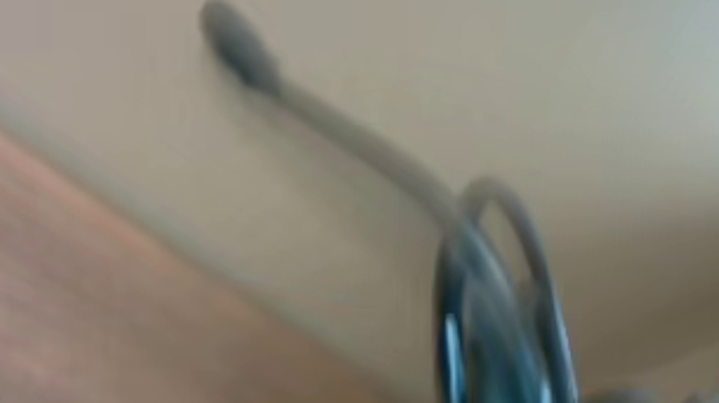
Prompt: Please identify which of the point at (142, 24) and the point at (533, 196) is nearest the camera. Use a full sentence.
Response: Of the point at (142, 24) and the point at (533, 196), nearest the camera position is the point at (142, 24).

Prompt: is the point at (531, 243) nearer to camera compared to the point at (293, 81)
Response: no

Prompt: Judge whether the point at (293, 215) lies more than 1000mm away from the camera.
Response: no

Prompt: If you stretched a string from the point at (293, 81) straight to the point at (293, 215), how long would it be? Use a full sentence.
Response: Measured in 3D, the distance from the point at (293, 81) to the point at (293, 215) is 142mm.

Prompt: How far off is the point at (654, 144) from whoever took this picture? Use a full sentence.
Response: The camera sees the point at (654, 144) at a depth of 687mm.

